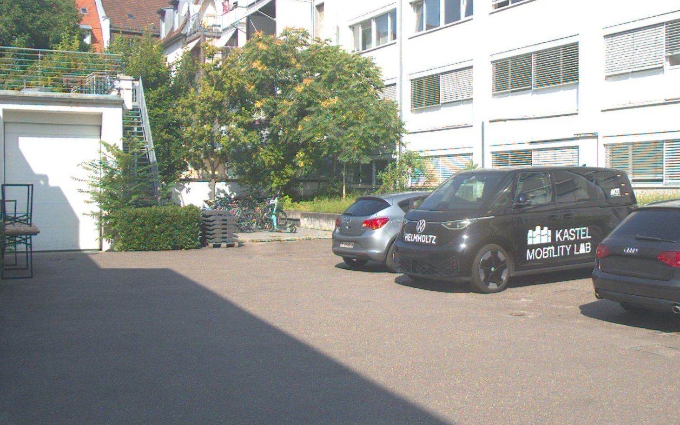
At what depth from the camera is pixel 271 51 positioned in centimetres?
2908

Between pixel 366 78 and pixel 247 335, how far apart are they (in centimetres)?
2291

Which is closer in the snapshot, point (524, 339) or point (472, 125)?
point (524, 339)

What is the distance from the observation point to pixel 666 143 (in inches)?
792

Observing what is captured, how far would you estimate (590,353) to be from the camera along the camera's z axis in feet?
23.4

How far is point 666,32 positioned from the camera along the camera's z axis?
20.0 metres

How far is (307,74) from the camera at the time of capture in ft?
109

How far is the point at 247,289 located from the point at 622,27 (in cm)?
1482

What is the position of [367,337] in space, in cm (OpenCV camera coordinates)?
(29, 126, 794)

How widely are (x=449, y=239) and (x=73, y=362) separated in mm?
6165

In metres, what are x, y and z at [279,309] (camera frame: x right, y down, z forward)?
(-0.79, 1.22, 9.99)

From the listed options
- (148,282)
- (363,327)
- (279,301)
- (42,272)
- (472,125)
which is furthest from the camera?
(472,125)

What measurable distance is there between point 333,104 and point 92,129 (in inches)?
384

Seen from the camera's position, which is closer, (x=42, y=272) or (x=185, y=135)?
(x=42, y=272)

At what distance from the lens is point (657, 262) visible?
26.4 ft

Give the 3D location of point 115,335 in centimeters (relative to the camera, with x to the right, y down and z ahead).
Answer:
(-237, 125, 814)

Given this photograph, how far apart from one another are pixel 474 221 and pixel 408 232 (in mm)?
1210

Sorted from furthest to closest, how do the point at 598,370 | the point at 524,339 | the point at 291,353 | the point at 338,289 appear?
the point at 338,289 > the point at 524,339 > the point at 291,353 > the point at 598,370

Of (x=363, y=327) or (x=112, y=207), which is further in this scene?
(x=112, y=207)

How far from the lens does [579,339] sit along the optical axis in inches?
305

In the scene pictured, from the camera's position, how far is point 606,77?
71.9 ft

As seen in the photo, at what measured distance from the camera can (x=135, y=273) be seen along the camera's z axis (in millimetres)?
14246

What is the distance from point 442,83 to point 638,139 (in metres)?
9.85
